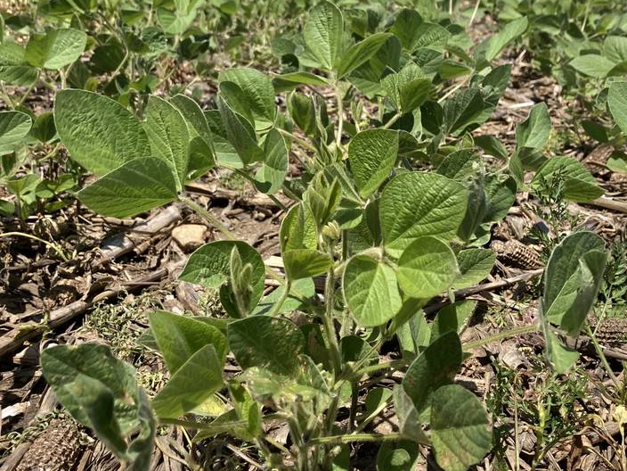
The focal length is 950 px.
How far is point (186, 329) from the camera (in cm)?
53.3
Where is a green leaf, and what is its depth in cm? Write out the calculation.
Pixel: (103, 399)
Edges: (57, 345), (150, 463)
Span in pixels = sqrt((150 - 57)^2 + (463 - 345)^2) = 150 px
Physical span: about 7.5 cm
Depth = focal length * physical span / span in pixels = 950 * 7.5 / 150 = 47.5 cm
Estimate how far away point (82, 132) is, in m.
0.601
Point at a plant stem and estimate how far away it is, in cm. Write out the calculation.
Pixel: (353, 438)
Edges: (305, 442), (403, 436)
Span in pixels = sqrt((403 - 305)^2 + (442 - 436)^2) = 98 px
Physical span: about 5.8 cm
Depth = focal length * physical span / span in pixels = 950 * 5.8 / 98 = 56.2 cm
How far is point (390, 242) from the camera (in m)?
0.564
